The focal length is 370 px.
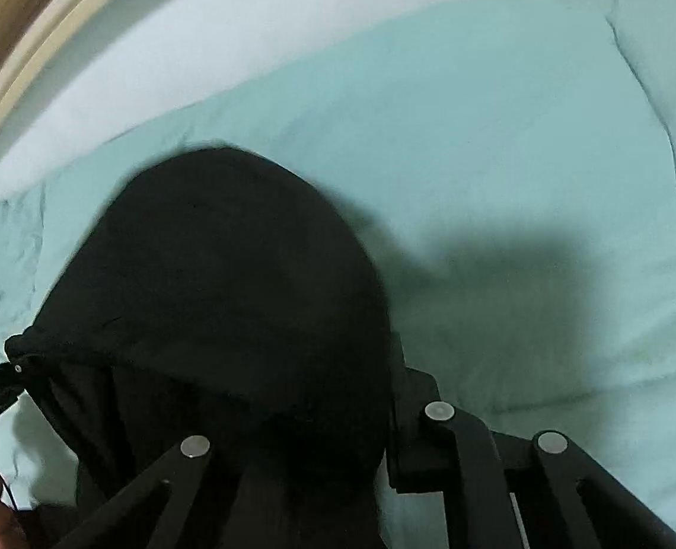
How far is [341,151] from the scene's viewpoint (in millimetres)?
241

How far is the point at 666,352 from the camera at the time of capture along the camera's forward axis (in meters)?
0.118

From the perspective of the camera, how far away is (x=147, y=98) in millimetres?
395

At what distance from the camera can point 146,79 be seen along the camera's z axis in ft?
1.230

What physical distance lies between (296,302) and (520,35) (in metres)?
0.242

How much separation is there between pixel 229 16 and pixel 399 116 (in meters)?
0.264

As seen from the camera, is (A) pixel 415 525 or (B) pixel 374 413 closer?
(B) pixel 374 413

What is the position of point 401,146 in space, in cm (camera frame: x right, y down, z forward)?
(4.0, -8.2, 22.0)

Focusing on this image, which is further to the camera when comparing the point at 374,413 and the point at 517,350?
the point at 517,350

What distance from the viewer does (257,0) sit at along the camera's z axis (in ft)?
1.015

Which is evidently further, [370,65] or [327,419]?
[370,65]

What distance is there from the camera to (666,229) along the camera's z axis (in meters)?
0.134

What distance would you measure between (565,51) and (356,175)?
0.172 metres

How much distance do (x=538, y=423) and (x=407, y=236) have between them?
120 mm

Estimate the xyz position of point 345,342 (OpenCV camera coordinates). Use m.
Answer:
(0.002, 0.020, 0.105)

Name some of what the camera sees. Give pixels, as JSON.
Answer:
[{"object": "hood", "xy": [231, 279]}]

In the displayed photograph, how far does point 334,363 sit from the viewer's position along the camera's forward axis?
9.8 cm

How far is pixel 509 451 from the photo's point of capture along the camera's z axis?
0.070 meters
